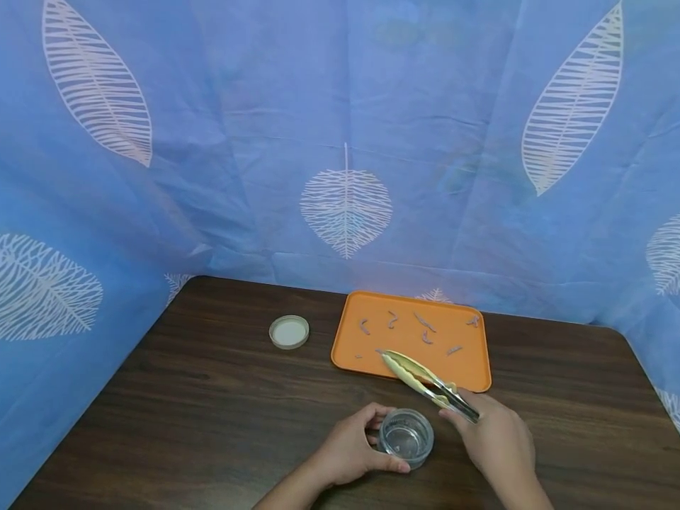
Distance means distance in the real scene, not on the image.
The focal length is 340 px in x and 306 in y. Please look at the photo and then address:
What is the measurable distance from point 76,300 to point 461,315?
69.4cm

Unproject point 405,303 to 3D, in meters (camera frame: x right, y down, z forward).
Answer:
(0.147, 0.121, 0.755)

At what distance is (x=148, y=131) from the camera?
1.688ft

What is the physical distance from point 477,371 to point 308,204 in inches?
18.45

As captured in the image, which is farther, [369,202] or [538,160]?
[369,202]

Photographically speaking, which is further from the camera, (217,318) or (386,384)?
(217,318)

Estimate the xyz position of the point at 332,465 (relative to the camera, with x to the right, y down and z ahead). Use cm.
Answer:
(-0.9, 30.2, 43.6)

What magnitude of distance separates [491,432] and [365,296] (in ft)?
1.300

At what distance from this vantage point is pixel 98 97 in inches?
18.65

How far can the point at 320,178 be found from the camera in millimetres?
559

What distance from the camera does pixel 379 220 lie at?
24.20 inches

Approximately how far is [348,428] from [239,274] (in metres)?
0.462

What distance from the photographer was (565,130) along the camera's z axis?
428 mm

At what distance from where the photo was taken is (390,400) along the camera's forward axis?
1.939ft

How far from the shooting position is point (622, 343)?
68.7cm

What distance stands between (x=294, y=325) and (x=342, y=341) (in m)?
0.103

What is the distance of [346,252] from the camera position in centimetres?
68.5

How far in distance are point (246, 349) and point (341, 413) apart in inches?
8.95

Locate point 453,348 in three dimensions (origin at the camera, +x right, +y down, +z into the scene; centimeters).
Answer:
(22.9, 20.9, 66.9)

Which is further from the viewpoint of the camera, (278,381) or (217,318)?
(217,318)

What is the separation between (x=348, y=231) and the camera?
643 mm
